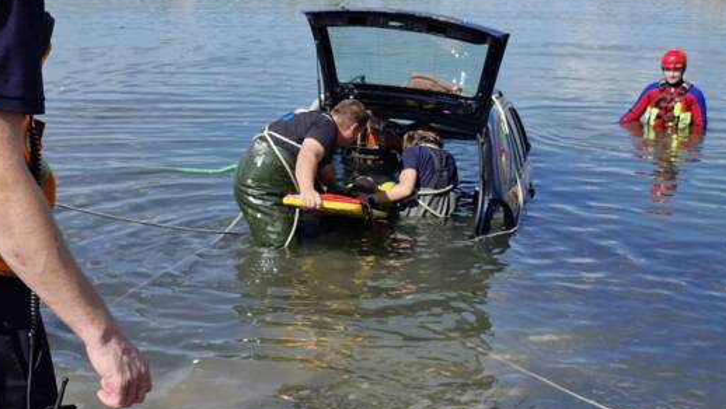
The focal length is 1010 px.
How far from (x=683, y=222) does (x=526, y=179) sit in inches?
53.6

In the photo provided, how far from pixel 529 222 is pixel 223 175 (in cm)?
291

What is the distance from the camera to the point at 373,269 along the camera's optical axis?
23.2ft

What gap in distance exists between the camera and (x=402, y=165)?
26.4ft

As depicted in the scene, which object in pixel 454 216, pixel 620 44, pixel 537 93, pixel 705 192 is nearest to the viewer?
pixel 454 216

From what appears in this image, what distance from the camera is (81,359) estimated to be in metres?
5.42

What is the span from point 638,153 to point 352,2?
14.9 m

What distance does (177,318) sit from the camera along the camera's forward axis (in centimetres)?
610

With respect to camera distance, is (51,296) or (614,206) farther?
(614,206)

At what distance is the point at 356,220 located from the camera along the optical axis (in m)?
7.47

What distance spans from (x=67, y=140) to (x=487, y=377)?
6.62 metres

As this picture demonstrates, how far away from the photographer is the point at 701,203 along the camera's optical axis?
9.14 m

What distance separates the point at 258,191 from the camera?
711 centimetres

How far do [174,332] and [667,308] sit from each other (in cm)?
311

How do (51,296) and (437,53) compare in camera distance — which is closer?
(51,296)

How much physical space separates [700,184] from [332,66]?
12.5 ft

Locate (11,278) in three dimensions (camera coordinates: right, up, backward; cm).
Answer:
(-72, -15, -208)

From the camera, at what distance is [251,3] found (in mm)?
25738

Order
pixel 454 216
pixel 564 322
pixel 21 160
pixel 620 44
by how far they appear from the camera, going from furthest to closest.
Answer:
pixel 620 44 → pixel 454 216 → pixel 564 322 → pixel 21 160

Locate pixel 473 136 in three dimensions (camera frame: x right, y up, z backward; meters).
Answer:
(0.97, 0.60, -8.89)

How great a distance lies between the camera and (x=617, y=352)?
19.2 feet

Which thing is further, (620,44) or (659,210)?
(620,44)

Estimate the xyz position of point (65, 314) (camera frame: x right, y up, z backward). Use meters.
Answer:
(-0.58, -0.21, -1.98)
